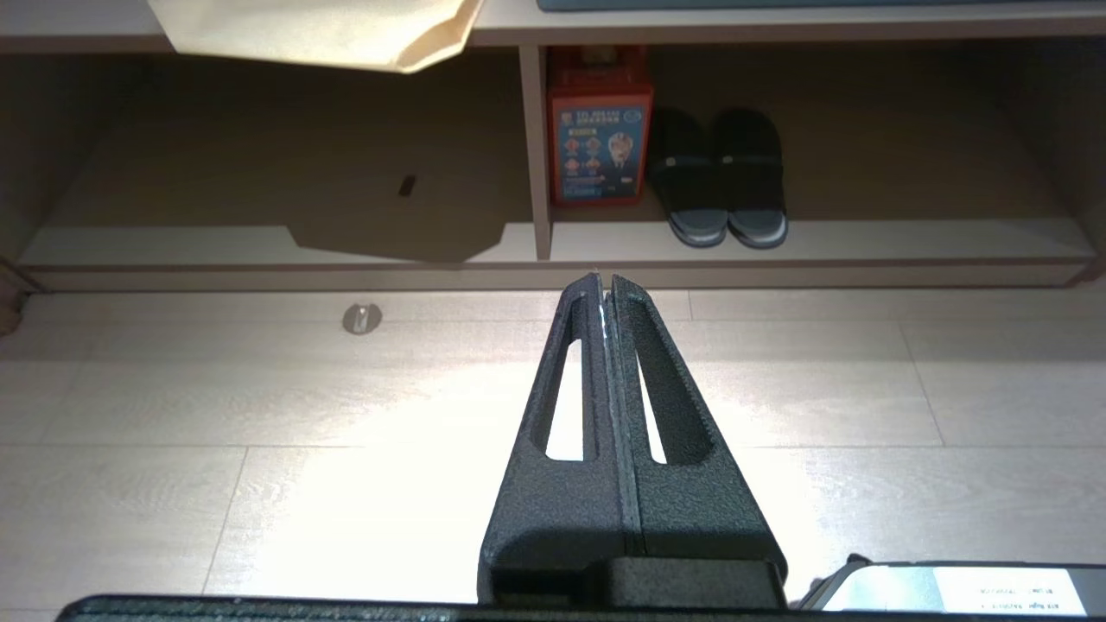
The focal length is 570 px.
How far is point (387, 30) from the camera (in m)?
0.486
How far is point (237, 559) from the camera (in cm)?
67.6
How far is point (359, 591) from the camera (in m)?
0.649
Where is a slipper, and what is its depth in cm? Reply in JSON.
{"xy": [681, 167], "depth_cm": 85.4}
